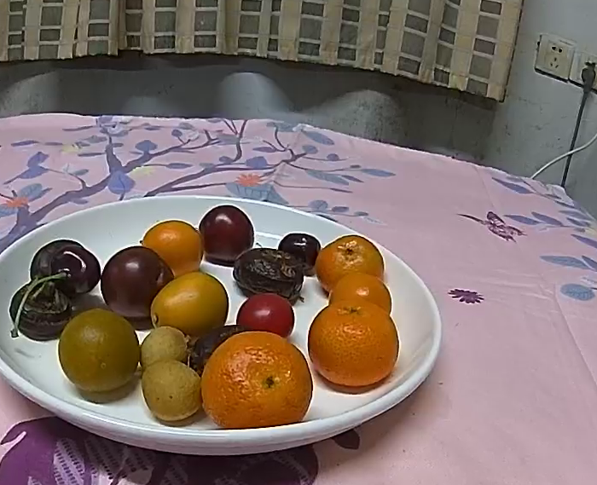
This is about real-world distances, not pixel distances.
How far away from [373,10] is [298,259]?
2.899 feet

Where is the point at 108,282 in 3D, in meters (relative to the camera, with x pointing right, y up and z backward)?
(-0.101, -0.019, -0.270)

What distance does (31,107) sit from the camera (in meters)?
1.204

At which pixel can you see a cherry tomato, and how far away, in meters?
(266,314), 0.267 meters

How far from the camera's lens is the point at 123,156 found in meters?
0.578

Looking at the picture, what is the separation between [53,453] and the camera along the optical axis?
0.643 ft

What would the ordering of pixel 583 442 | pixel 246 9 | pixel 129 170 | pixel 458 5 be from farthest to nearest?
pixel 246 9, pixel 458 5, pixel 129 170, pixel 583 442

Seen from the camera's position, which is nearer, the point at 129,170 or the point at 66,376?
the point at 66,376

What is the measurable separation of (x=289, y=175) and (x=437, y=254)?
0.655 ft

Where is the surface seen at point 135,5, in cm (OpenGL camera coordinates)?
(-31.7, 51.8, -99.2)

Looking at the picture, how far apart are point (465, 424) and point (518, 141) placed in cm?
105.3

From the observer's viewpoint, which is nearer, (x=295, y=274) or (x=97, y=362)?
(x=97, y=362)

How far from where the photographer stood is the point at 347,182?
588 millimetres

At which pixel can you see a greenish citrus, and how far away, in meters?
(97, 350), 0.212 meters

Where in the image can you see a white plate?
[36, 370]

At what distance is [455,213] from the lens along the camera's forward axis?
21.80 inches

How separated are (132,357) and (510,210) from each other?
0.513 m

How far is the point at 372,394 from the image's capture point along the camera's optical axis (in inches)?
9.75

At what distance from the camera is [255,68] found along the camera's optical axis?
3.765 feet

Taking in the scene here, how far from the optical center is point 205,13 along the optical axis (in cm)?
99.8
